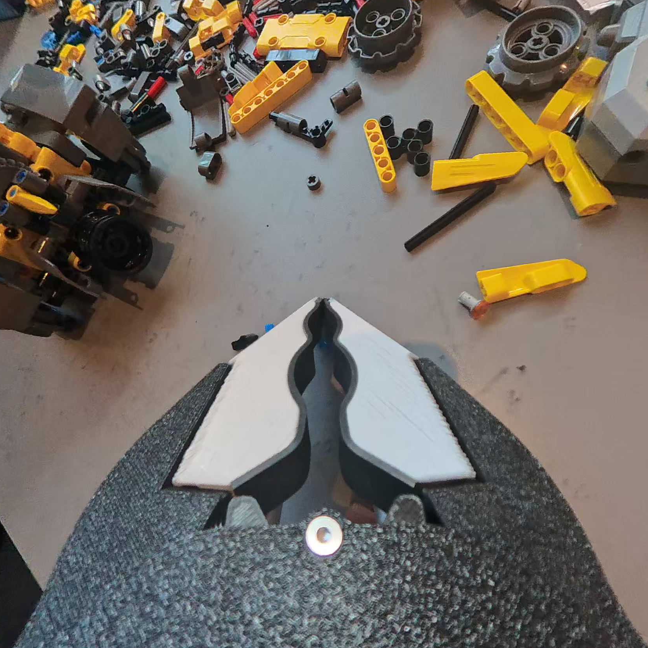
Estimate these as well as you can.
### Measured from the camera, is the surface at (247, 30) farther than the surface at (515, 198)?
Yep

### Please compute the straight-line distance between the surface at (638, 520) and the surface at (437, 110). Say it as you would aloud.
Nineteen centimetres

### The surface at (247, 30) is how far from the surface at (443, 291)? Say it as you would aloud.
Twenty-two centimetres

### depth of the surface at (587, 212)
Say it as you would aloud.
Thirteen centimetres

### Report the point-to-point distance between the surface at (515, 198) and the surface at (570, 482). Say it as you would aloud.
Twelve centimetres

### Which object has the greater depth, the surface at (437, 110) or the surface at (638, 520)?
The surface at (437, 110)

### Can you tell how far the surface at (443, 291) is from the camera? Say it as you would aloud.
Fourteen centimetres

